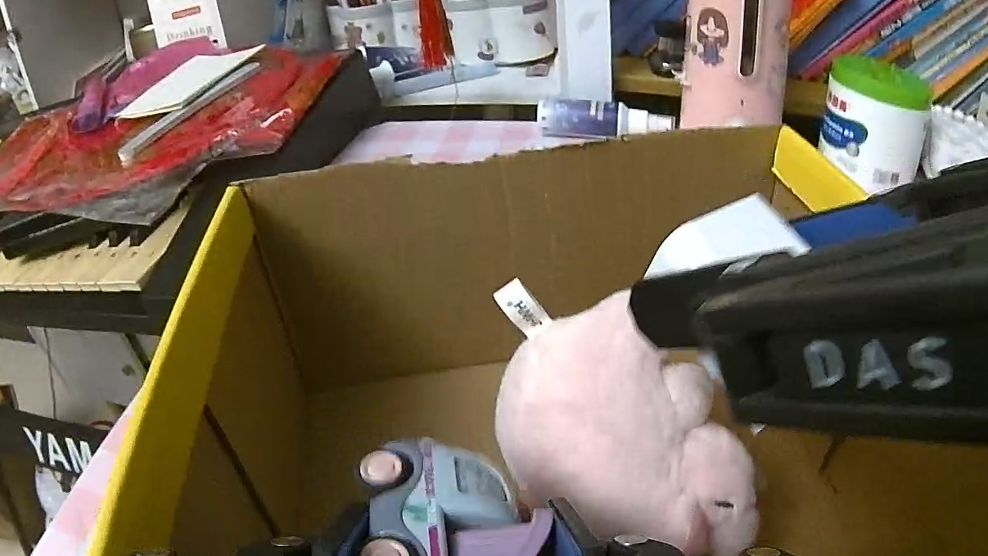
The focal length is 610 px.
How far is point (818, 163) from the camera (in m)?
0.20
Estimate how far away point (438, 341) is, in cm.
28.4
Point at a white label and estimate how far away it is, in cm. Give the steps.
Position in the image: (513, 298)
Edges: (503, 286), (539, 329)
Size in pixels = sqrt((539 - 503)^2 + (329 - 286)^2) = 56 px
Actual size: about 1.9 cm
Distance from the camera = focal length * actual size / size in pixels = 610 * 1.9 / 56 = 20.7 cm
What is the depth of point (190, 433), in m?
0.15
